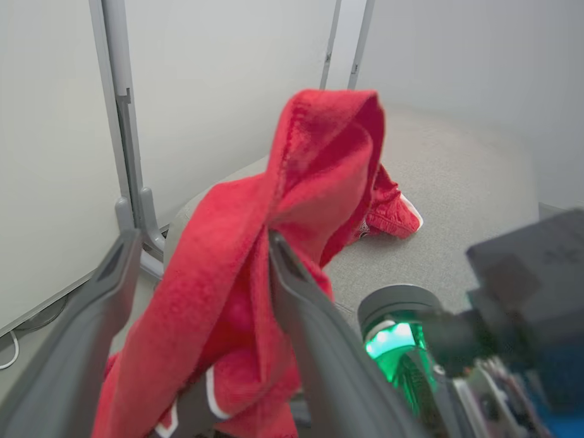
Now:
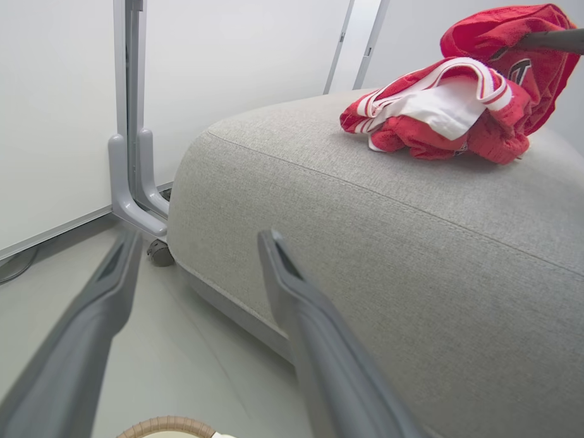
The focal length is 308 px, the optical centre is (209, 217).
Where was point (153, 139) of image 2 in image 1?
[152, 195]
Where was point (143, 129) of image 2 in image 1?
[143, 189]
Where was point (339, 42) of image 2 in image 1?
[325, 63]
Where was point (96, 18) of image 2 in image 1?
[93, 121]
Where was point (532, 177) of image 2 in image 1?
[420, 253]
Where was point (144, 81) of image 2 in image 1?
[139, 153]
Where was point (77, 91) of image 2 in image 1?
[85, 177]
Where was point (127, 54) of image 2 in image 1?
[123, 137]
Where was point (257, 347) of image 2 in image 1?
hidden
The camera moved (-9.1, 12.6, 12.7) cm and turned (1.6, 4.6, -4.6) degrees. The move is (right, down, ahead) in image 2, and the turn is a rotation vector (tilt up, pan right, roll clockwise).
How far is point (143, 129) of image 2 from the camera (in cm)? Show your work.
In image 1: (143, 189)
Lens distortion: small
Without the rotation = (143, 189) rotated by (-1.6, -4.6, 4.6) degrees = (119, 191)
Parallax in y = 191 - 129 = 62 px
Pixels from centre = 191 - 217 = -26 px
Depth = (focal length * move down - pixels from centre * move ahead) / parallax = (308 * 12.6 - (-26) * 12.7) / 62 = (3880.8 - (-330.2)) / 62 = 4211 / 62 = 67.9 cm
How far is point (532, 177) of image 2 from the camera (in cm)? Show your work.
In image 1: (420, 253)
Lens distortion: too large to triangulate
Depth by eye ≈ 30.9 cm
